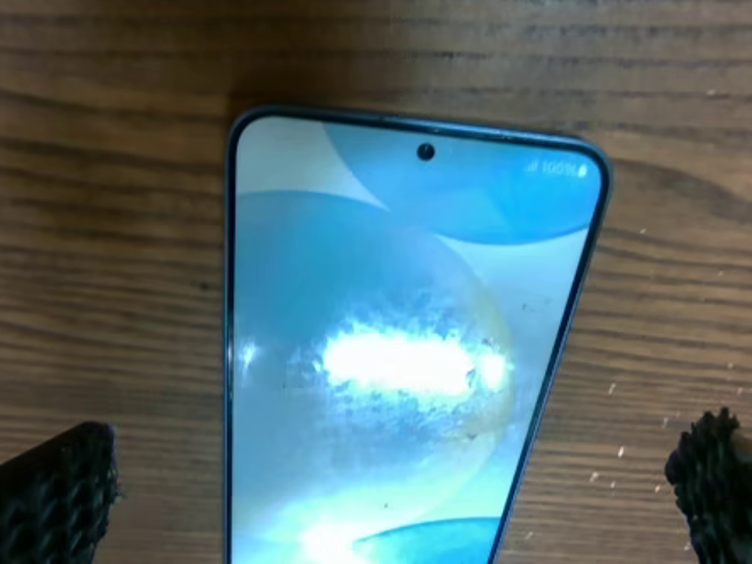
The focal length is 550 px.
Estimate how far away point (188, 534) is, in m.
0.157
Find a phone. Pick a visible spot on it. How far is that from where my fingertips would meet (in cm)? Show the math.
Where the fingertips would meet: at (375, 455), depth ≈ 9.5 cm
Phone: at (410, 224), depth ≈ 11.3 cm
Forward = object depth - fingertip depth = 11.3 - 9.5 = 1.8 cm
Right of the fingertips ≈ 0.7 cm
Down from the fingertips ≈ -4.1 cm
Total distance = √(forward² + right² + down²) = √(1.8² + 0.7² + (-4.1)²) = 4.5 cm
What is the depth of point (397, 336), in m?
0.124
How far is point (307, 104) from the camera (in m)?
0.108
